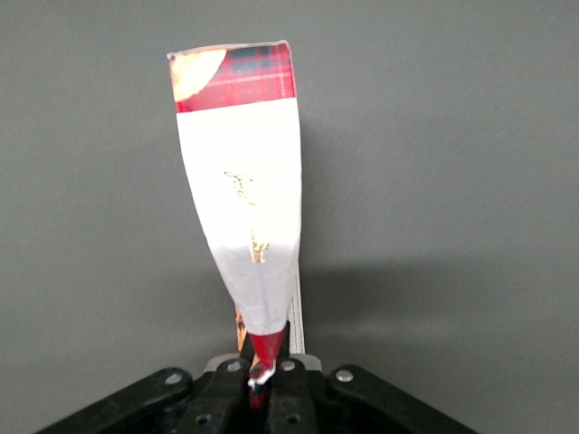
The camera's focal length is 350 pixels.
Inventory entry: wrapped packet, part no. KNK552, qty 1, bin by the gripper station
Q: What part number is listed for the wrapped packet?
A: Part no. KNK552
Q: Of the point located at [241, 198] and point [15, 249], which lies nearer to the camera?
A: the point located at [241, 198]
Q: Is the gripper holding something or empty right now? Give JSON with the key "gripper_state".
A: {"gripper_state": "holding something"}
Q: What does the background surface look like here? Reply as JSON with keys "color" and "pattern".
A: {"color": "gray", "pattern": "plain"}
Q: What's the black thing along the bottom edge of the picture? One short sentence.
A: It's the robot's black gripper, with visible screws.
